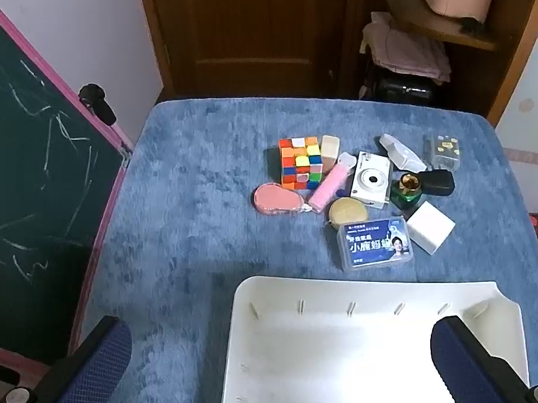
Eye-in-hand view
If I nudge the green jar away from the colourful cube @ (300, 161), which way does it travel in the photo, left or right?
Right.
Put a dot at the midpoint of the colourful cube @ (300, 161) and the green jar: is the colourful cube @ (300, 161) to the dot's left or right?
Left.
